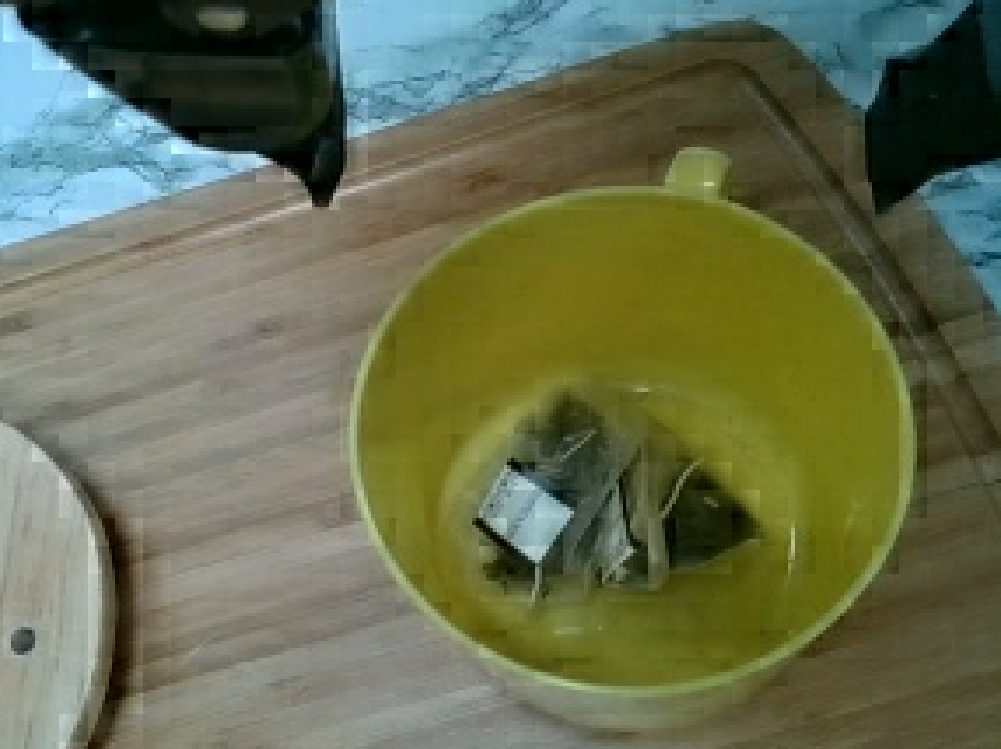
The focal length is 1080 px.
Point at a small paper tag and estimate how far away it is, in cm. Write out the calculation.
Pixel: (523, 516)
Edge pixels: (491, 491), (557, 538)
Size in pixels = √((557 − 491)² + (538 − 491)²) = 81 px
Physical size ≈ 2.0 cm
Depth = focal length × physical size / size in pixels = 1080 × 2.0 / 81 = 26.7 cm
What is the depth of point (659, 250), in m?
0.243
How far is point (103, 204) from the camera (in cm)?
39.1
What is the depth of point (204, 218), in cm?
35.7
